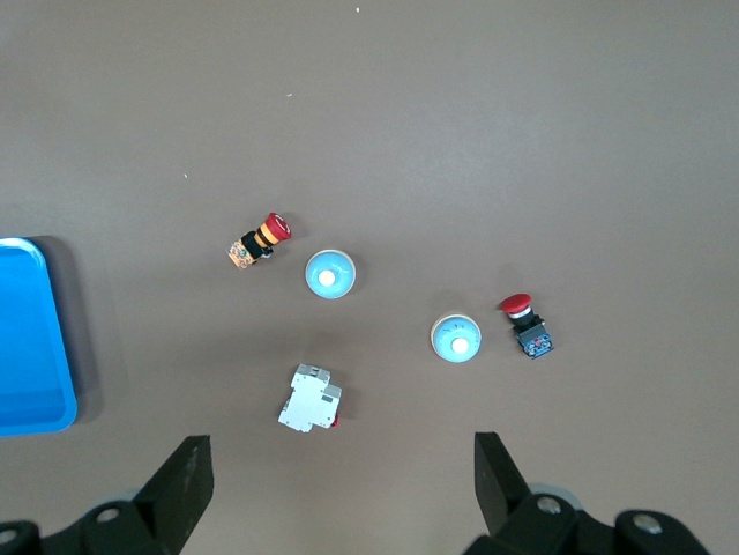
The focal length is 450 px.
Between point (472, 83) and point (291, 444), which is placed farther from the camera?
point (291, 444)

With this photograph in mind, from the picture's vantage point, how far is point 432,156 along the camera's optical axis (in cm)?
55.6

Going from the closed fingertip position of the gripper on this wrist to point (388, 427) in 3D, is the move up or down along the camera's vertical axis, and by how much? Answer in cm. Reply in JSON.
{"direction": "down", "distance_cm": 14.5}

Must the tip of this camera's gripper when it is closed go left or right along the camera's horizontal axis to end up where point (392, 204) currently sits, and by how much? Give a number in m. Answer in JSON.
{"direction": "right", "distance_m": 0.036}

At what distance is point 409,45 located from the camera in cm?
53.5

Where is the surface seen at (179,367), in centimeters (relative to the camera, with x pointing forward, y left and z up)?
(61.2, 26.5, -12.1)

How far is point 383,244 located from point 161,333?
32.6 cm

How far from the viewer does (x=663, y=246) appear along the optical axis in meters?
0.565

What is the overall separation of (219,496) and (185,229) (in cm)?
38.6

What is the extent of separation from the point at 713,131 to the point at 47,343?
2.964 feet

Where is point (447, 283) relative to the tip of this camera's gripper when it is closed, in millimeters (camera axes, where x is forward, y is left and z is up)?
(419, -109, 54)

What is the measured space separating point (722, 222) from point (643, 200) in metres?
0.104

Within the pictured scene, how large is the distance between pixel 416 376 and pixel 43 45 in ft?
2.066

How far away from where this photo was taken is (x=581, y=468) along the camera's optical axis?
619 millimetres

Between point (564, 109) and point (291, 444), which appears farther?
point (291, 444)

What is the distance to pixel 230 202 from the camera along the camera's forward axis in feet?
1.880

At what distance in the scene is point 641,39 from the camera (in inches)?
20.69

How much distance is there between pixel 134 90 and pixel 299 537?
2.131 feet

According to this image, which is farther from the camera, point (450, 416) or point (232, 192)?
point (450, 416)

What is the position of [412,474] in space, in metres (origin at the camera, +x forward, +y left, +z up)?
(0.629, -0.058, -0.276)

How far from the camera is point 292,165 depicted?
22.17 inches

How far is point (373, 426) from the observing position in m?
0.619

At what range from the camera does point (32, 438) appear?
0.636 meters

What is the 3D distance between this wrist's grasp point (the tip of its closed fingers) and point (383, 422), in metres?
0.475

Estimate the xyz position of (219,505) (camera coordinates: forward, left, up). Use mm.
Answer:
(646, 222, -330)
